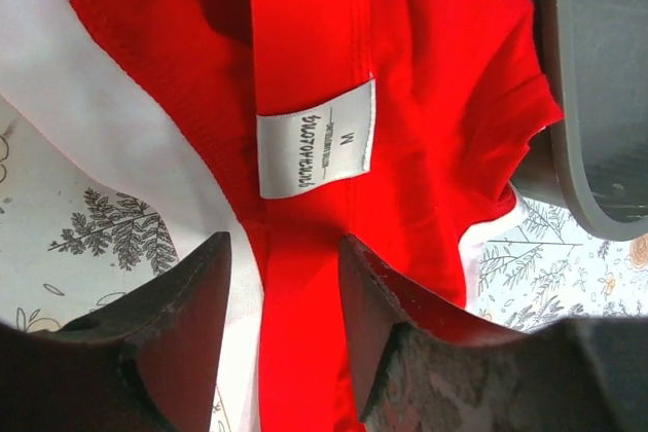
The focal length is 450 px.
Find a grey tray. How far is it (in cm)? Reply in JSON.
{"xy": [622, 164], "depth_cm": 28.5}
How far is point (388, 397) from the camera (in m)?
0.073
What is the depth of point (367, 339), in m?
0.092
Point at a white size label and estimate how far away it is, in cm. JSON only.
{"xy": [313, 141], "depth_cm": 11.2}
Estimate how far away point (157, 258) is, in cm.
15.6
